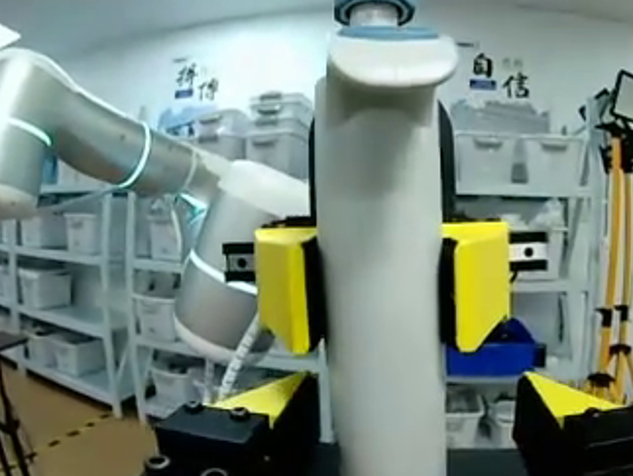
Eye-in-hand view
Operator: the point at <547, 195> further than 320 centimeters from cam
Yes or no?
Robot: no
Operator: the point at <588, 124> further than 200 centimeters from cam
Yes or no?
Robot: no
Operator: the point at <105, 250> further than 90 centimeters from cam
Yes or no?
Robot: yes
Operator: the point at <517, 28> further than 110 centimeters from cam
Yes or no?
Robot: yes
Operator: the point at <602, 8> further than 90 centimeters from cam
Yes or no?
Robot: yes
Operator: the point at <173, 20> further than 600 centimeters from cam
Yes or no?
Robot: no
